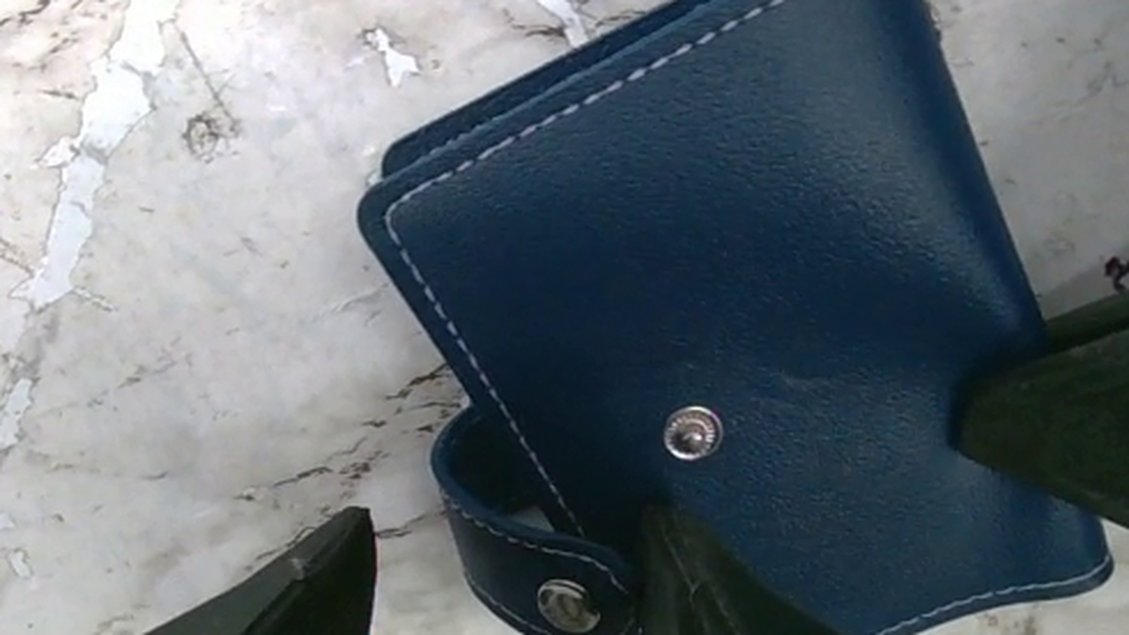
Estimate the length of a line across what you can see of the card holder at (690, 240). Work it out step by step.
Real size ≈ 8.4 cm
Edges: (449, 426), (1007, 239)
Apparent size = √((1007 - 449)² + (426 - 239)²) = 589 px
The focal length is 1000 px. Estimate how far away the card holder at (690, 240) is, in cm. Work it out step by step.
Depth = focal length · real size / apparent size = 1000 · 8.4 / 589 = 14.3 cm
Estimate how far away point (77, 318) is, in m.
0.156
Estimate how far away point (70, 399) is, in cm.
16.2
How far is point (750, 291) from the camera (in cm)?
13.5
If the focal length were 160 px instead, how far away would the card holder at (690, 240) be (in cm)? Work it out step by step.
Depth = focal length · real size / apparent size = 160 · 8.4 / 589 = 2.3 cm
